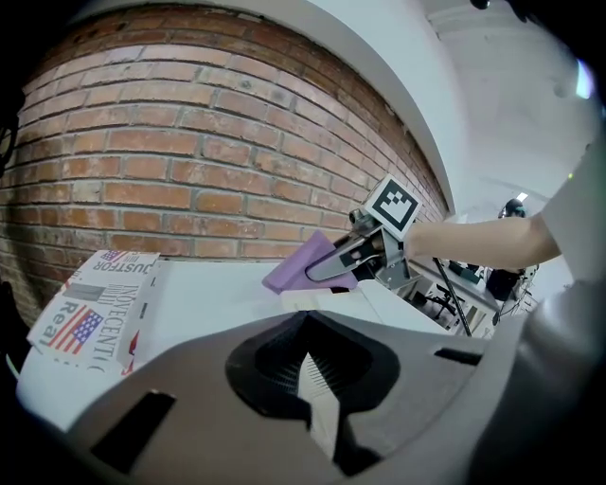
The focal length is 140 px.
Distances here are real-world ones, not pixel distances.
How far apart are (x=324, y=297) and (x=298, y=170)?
33.0cm

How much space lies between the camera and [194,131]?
0.216m

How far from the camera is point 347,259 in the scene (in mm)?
192

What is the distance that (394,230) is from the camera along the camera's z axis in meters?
0.164

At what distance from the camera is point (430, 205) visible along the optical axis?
1.010 meters

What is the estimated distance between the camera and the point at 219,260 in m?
0.349

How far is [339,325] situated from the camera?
0.077 m

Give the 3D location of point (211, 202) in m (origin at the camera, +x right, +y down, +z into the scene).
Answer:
(-0.216, -0.092, 0.294)

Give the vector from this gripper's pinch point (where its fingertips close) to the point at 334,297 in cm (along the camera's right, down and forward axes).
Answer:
(4.1, 3.8, 11.0)

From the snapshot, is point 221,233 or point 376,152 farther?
point 376,152

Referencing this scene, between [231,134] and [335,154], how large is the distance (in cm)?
30.4

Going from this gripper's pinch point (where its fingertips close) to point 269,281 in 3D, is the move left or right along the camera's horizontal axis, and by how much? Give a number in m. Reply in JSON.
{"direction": "left", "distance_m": 0.059}

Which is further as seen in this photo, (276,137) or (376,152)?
(376,152)

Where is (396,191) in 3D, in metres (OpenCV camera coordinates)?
(0.121, -0.066, 0.164)

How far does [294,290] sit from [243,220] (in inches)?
9.16

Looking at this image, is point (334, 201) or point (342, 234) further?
point (342, 234)

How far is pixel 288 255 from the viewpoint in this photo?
456 mm

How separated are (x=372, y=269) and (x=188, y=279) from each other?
0.358 m

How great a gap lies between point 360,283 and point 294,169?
1.289ft

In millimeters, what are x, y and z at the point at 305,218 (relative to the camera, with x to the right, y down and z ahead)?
(3, -73, 438)

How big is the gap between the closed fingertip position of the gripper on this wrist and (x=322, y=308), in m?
0.097

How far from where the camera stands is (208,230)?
31.1cm

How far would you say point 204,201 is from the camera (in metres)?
0.284

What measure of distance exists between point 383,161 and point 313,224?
43.3 cm

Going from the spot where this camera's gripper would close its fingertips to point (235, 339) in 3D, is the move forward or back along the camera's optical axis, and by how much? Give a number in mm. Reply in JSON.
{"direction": "back", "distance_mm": 52}

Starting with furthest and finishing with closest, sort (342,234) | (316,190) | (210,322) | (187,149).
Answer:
(342,234) > (316,190) > (187,149) > (210,322)

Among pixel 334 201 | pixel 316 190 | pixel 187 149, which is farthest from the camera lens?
pixel 334 201
